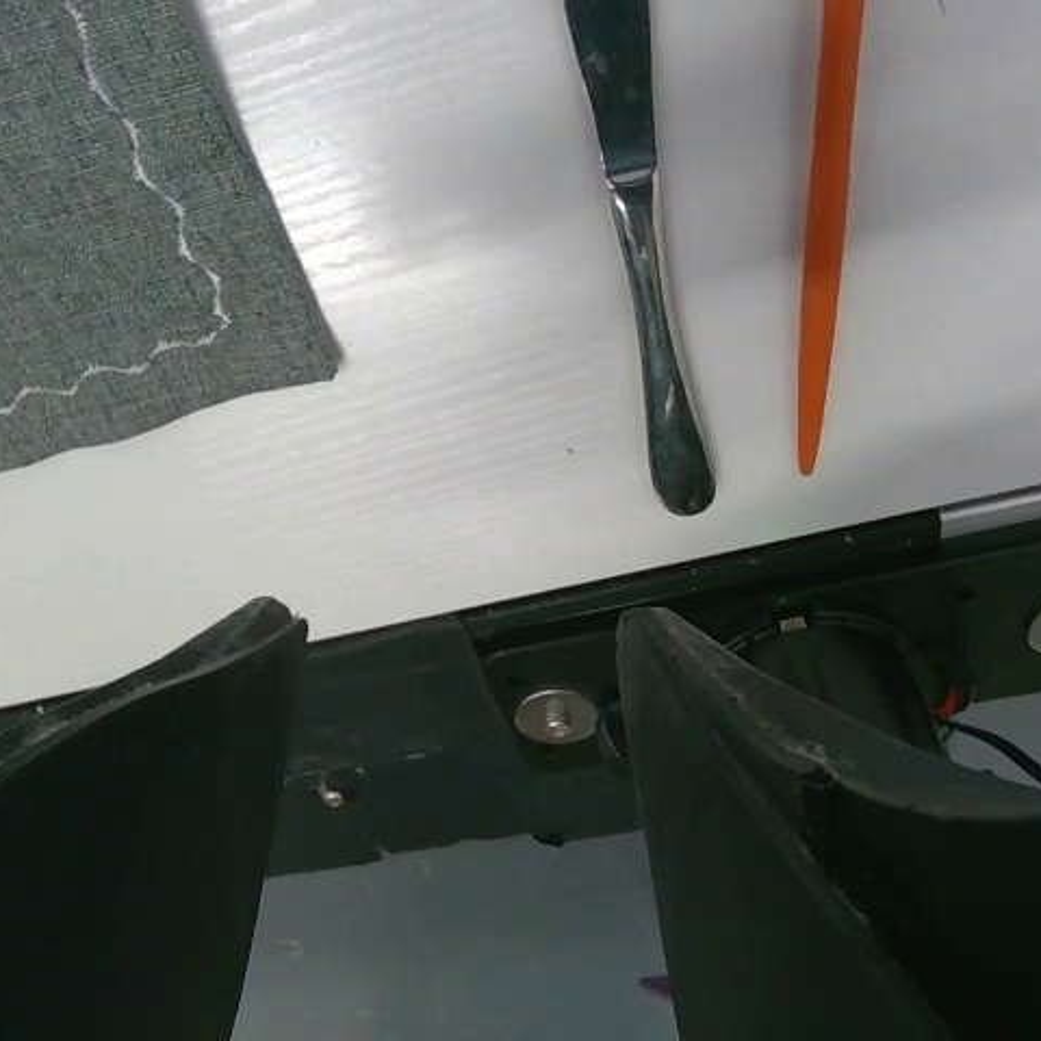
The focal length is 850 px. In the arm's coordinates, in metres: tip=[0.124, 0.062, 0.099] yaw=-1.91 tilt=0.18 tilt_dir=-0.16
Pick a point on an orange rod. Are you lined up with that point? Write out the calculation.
Orange rod: at (840, 37)
Where the gripper would land: (474, 362)
Gap right in the image ≈ 0.071 m
Gap up in the image ≈ 0.077 m
Image right, in the arm's axes = (cos(yaw), sin(yaw)) = (cos(-1.91), sin(-1.91)) = (-0.333, -0.943)
Image up, in the arm's axes = (-sin(yaw), cos(yaw)) = (0.943, -0.333)
Move = gap right · image right + gap up · image up = 0.071 · (-0.333, -0.943) + 0.077 · (0.943, -0.333) = (0.049, -0.093) m
New position = tip + move = (0.124, 0.062) + (0.049, -0.093) = (0.173, -0.031) m
Length of the move = √(0.049² + (-0.093)²) = 0.105 m
Lined up (within 0.02 m)? 0.105 ≥ 0.02, so no
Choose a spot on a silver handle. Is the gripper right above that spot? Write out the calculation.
Silver handle: at (682, 471)
Where the gripper would land: (474, 362)
Gap right in the image ≈ 0.057 m
Gap up in the image ≈ -0.029 m
Image right, in the arm's axes = (cos(yaw), sin(yaw)) = (cos(-1.91), sin(-1.91)) = (-0.333, -0.943)
Image up, in the arm's axes = (-sin(yaw), cos(yaw)) = (0.943, -0.333)
Move = gap right · image right + gap up · image up = 0.057 · (-0.333, -0.943) + (-0.029) · (0.943, -0.333) = (-0.046, -0.044) m
New position = tip + move = (0.124, 0.062) + (-0.046, -0.044) = (0.078, 0.018) m
Length of the move = √((-0.046)² + (-0.044)²) = 0.064 m
Lined up (within 0.02 m)? 0.064 ≥ 0.02, so no
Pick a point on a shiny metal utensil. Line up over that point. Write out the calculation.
Shiny metal utensil: at (610, 31)
Where the gripper would land: (474, 362)
Gap right in the image ≈ 0.027 m
Gap up in the image ≈ 0.077 m
Image right, in the arm's axes = (cos(yaw), sin(yaw)) = (cos(-1.91), sin(-1.91)) = (-0.333, -0.943)
Image up, in the arm's axes = (-sin(yaw), cos(yaw)) = (0.943, -0.333)
Move = gap right · image right + gap up · image up = 0.027 · (-0.333, -0.943) + 0.077 · (0.943, -0.333) = (0.064, -0.051) m
New position = tip + move = (0.124, 0.062) + (0.064, -0.051) = (0.188, 0.011) m
Length of the move = √(0.064² + (-0.051)²) = 0.082 m
Already lined up (within 0.02 m)? 0.082 ≥ 0.02, so no
